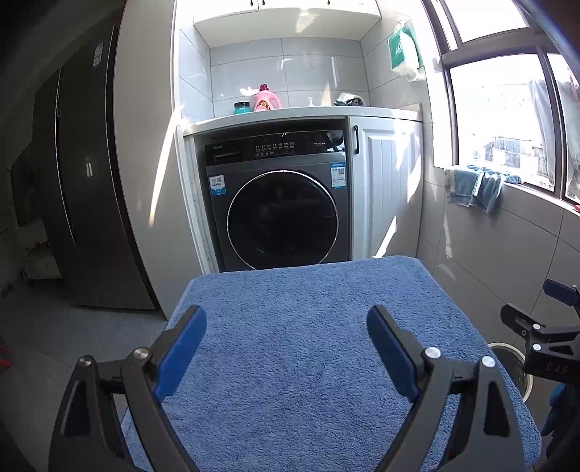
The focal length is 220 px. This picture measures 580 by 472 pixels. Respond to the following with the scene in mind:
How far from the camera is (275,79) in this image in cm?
122.1

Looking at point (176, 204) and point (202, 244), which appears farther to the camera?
point (202, 244)

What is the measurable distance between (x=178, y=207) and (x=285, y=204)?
44.9 centimetres

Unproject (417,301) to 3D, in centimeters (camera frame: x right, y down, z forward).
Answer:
(26.0, 11.2, 38.0)

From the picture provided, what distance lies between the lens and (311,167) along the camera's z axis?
86.3cm

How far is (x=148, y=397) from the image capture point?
4.8cm

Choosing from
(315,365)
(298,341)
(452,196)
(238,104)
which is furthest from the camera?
(238,104)

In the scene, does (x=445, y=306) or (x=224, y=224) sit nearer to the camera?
(x=445, y=306)

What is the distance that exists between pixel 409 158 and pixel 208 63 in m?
1.44

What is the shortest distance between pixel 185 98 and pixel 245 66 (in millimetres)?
717

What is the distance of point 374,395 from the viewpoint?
0.742 ft

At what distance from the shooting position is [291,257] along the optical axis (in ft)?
3.29

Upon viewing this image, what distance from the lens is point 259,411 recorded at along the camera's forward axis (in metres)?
0.23

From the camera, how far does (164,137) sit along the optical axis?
0.71 m

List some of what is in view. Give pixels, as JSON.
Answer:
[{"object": "brown-framed window", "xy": [504, 119]}]

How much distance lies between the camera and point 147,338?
3.102ft

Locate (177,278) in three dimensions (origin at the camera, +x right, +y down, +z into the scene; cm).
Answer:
(-52.0, 16.1, 96.6)

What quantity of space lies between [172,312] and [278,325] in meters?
0.94
